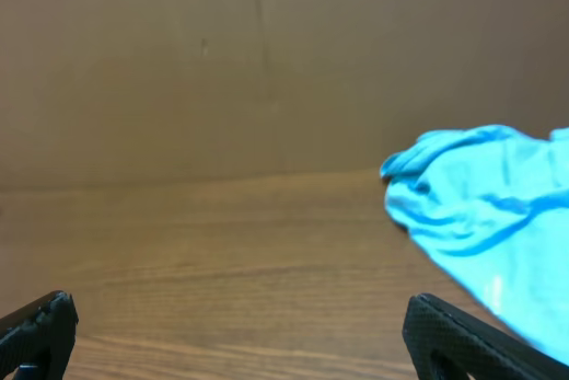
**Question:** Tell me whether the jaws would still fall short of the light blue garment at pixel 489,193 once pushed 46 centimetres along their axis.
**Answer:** No

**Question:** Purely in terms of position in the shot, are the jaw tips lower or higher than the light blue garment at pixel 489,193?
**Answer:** Lower

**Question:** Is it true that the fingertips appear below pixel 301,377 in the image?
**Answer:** No

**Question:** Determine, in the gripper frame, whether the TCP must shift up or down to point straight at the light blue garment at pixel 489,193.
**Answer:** Down

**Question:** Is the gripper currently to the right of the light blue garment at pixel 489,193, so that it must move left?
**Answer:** No

